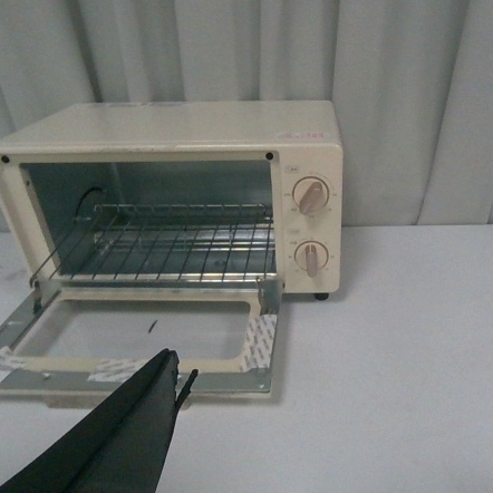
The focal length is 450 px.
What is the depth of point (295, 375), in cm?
43.4
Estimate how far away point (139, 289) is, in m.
0.473
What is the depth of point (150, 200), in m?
0.589
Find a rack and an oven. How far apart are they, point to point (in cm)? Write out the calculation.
Rack: pixel (173, 244), depth ≈ 57.1 cm
Oven: pixel (165, 220), depth ≈ 60.2 cm
Gap across the image ≈ 3.9 cm
Depth gap = 60.2 - 57.1 = 3.1 cm
Total distance = √(gap across the image² + depth gap²) = √(3.9² + 3.1²) = 5.0 cm
